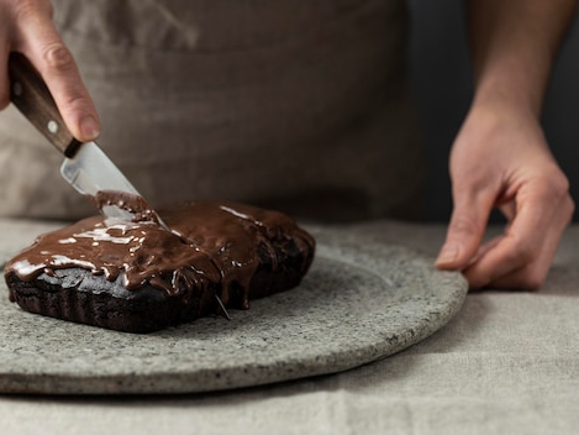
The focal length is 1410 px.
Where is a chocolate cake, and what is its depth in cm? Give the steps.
Position in the image: (161, 266)
Opposite edges: (8, 286), (314, 246)
Span in pixels = √((314 - 8)² + (286 - 246)²) = 309 px
Actual span ≈ 18.1 cm
Depth = focal length × actual span / span in pixels = 1410 × 18.1 / 309 = 82.6 cm
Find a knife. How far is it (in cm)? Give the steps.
Position in the image: (74, 151)
Opposite edges: (9, 58), (161, 224)
Span in pixels = √((161 - 9)² + (224 - 58)²) = 225 px
Actual span ≈ 13.9 cm
Depth = focal length × actual span / span in pixels = 1410 × 13.9 / 225 = 87.1 cm
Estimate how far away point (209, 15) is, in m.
1.078
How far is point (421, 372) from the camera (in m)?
0.761
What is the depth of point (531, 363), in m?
0.772
